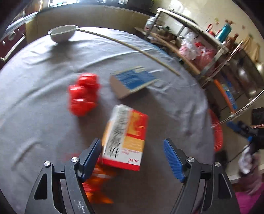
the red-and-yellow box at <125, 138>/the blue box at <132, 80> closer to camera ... the red-and-yellow box
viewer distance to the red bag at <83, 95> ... 13.7 centimetres
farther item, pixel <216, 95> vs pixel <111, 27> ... pixel <111, 27>
